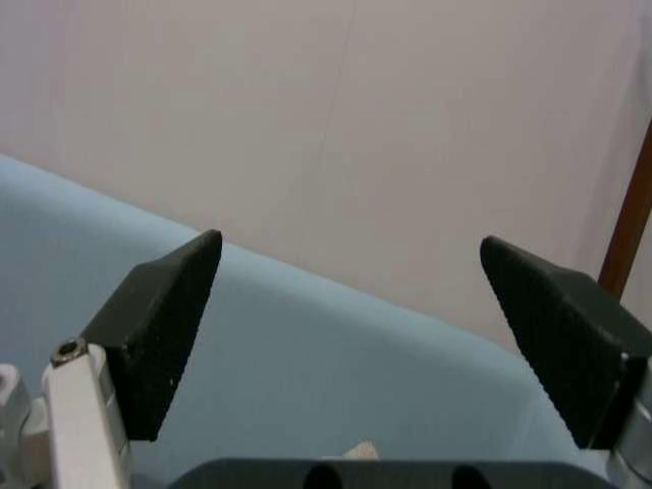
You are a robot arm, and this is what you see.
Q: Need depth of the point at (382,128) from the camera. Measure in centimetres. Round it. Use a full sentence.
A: The distance from the camera to the point at (382,128) is 42 cm.
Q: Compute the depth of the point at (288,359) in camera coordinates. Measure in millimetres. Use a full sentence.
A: The range from the camera to the point at (288,359) is 311 mm.
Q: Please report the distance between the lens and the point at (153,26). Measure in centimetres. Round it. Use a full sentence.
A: The range from the camera to the point at (153,26) is 39 cm.
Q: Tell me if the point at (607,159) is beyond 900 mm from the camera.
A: nope
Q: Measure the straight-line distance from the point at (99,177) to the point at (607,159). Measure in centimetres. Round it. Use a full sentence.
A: The actual distance between the point at (99,177) and the point at (607,159) is close to 67 cm.
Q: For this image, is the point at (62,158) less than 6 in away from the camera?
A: nope
